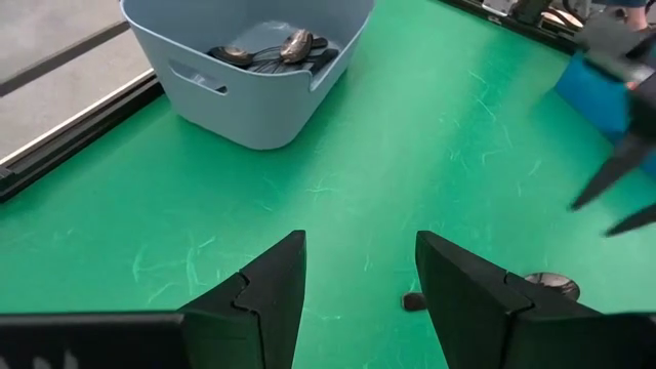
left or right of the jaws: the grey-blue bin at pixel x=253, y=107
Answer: left
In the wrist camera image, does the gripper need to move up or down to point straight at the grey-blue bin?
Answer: up
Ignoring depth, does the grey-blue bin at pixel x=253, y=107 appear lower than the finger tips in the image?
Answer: no
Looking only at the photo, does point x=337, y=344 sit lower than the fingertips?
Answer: yes
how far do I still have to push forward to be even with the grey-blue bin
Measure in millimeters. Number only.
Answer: 206
